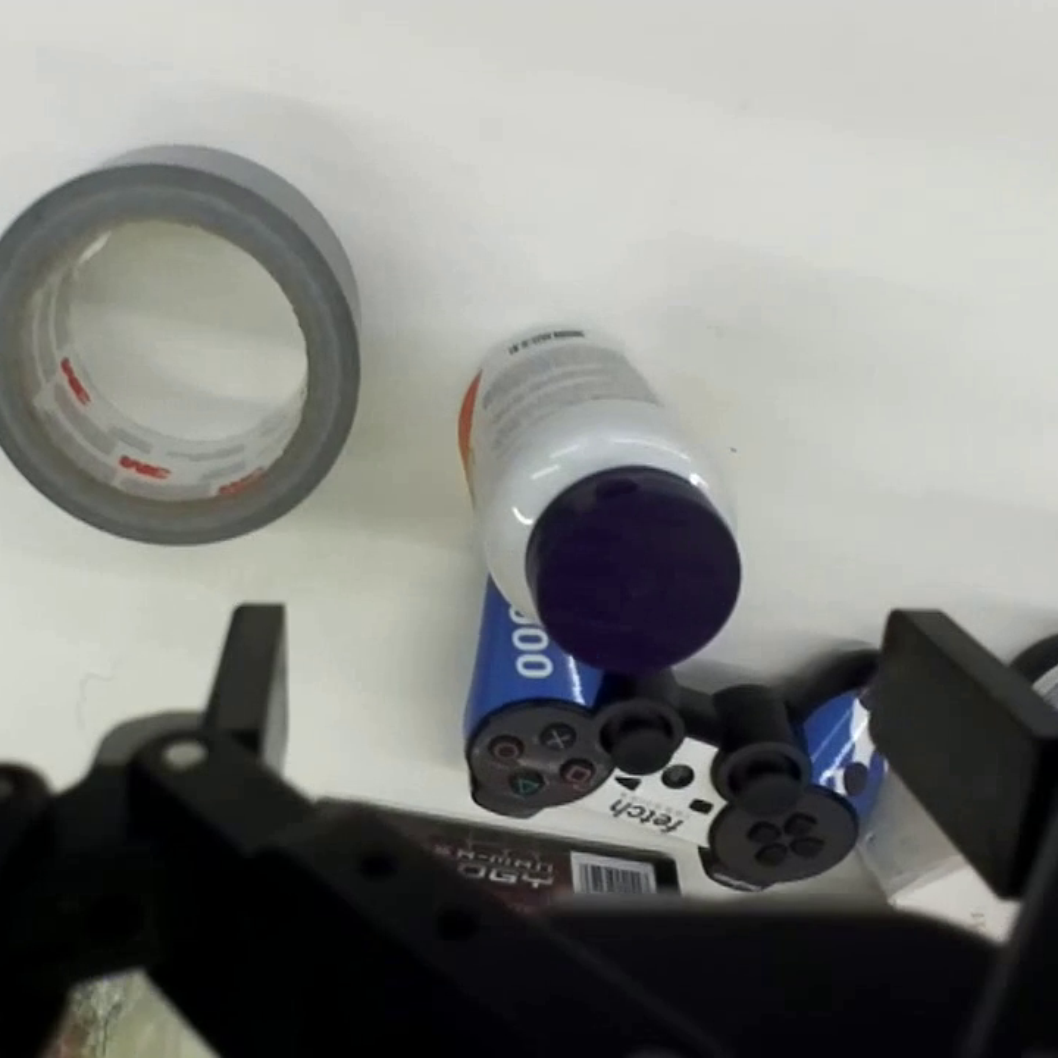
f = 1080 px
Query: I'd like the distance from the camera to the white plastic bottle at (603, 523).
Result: 23.6 centimetres
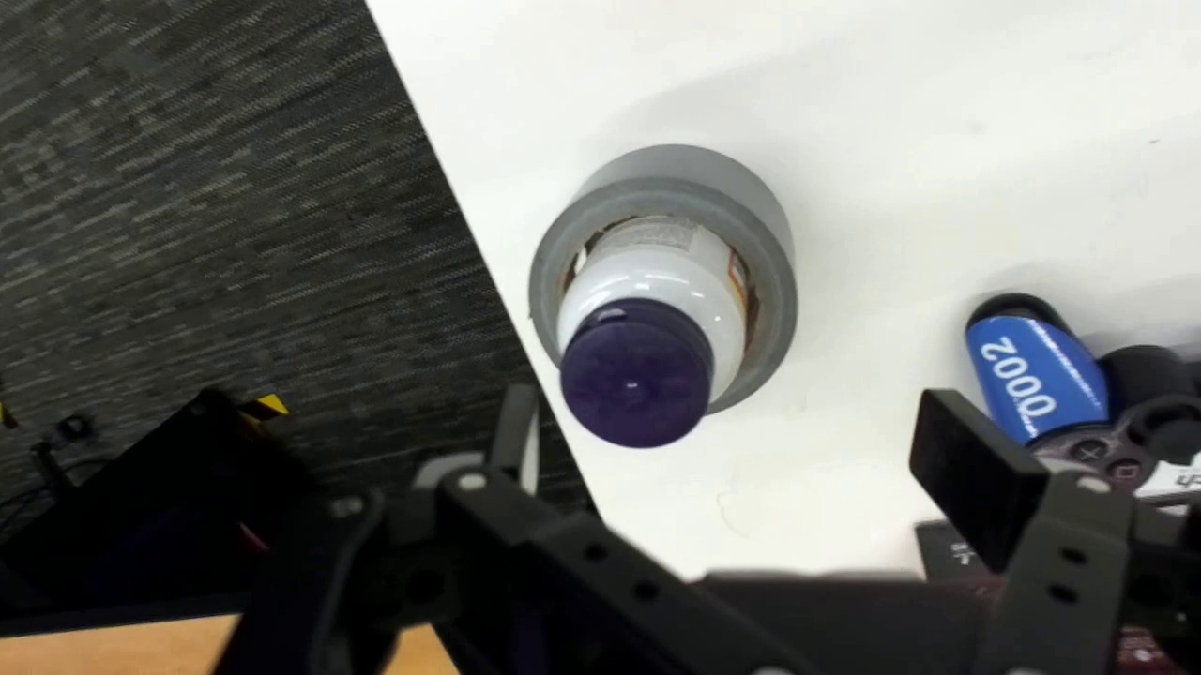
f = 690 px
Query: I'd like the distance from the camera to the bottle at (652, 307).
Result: 18.9 centimetres
